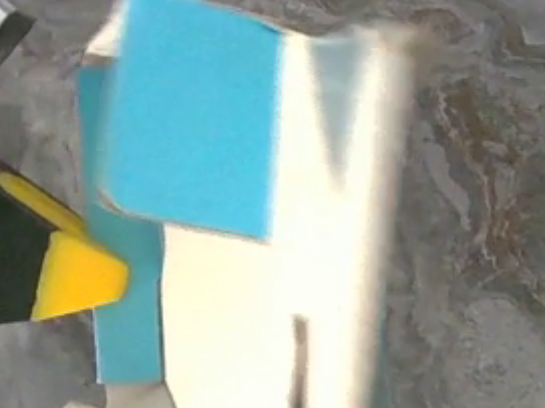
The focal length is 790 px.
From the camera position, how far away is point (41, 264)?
0.952 ft

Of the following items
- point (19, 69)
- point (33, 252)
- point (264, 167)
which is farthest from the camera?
point (19, 69)

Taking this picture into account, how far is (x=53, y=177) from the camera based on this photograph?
58.0cm

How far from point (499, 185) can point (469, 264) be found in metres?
0.05

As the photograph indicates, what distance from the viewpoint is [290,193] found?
0.11m

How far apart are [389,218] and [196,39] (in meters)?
0.35

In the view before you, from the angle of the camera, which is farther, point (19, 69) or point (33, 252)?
point (19, 69)

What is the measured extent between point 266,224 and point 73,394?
0.38 meters

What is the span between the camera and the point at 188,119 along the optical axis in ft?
0.36

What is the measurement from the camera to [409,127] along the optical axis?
48.5 centimetres

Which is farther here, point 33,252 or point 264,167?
point 33,252

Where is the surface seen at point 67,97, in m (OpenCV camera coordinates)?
(-0.160, -0.082, 0.634)

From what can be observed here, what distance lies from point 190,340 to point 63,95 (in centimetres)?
41.9

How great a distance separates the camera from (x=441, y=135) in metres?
0.47

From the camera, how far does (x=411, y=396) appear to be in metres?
0.38

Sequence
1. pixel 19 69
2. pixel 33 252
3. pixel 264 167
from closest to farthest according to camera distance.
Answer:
pixel 264 167, pixel 33 252, pixel 19 69

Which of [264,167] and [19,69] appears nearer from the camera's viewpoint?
[264,167]

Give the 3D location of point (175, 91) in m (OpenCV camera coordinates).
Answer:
(-0.013, -0.015, 0.110)

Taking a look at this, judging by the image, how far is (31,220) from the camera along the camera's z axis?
0.29 metres

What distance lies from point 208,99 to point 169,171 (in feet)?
0.04

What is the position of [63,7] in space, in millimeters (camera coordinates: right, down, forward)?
(-183, -172, 719)

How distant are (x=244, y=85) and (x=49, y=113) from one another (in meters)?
0.55

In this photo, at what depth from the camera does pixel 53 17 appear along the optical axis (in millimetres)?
717
